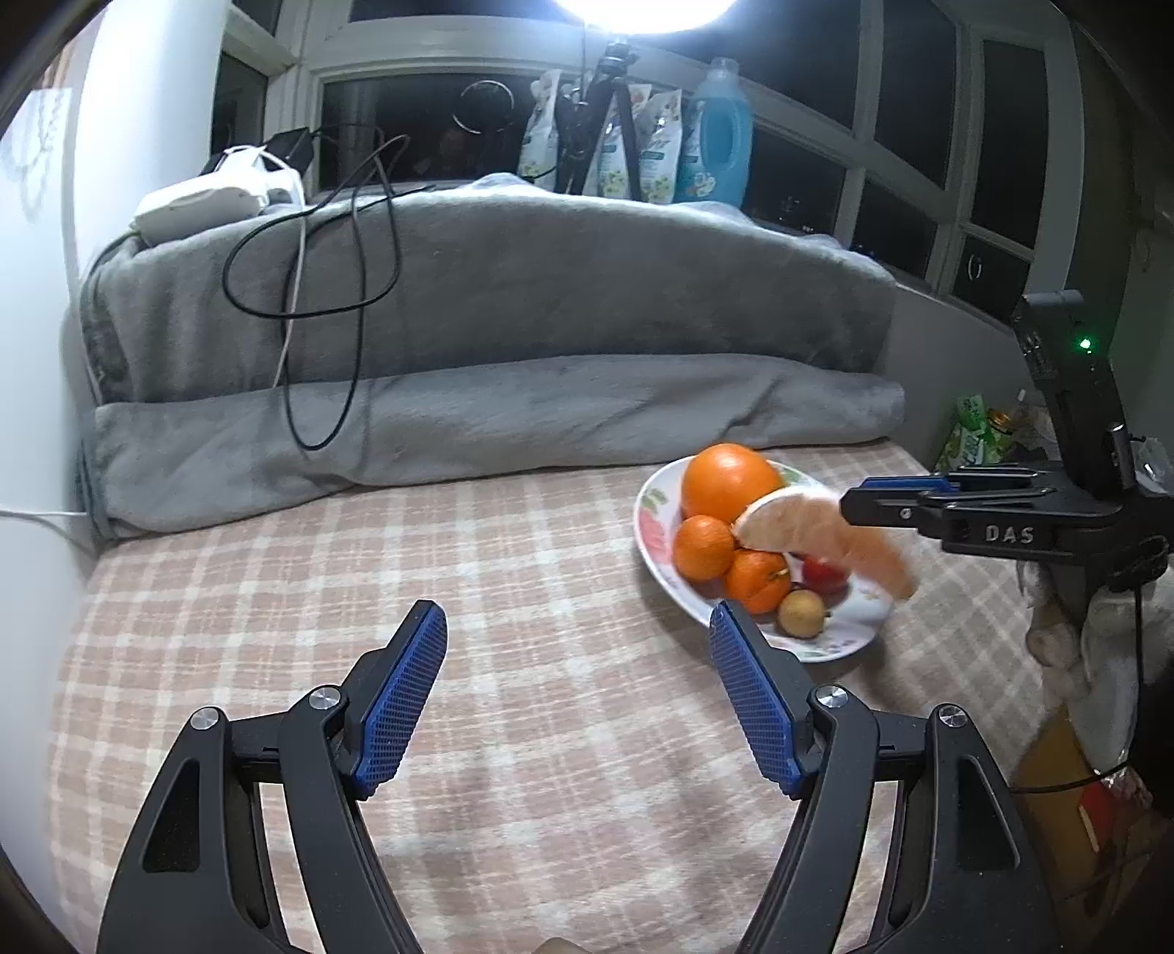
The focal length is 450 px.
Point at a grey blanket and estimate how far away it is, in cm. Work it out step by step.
Position in the image: (475, 419)
Endpoints: (482, 365), (496, 473)
Size in the image = sqrt((496 - 482)^2 + (473 - 365)^2) = 109 px
Physical size ≈ 8.1 cm
Distance = focal length * physical size / size in the image = 450 * 8.1 / 109 = 33.4 cm
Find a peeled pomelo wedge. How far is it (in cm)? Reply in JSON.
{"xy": [792, 518], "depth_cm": 21.8}
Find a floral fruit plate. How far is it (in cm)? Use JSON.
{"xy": [858, 614], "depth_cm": 22.9}
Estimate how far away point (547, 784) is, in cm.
16.8
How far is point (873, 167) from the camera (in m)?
0.985
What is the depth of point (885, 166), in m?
0.983
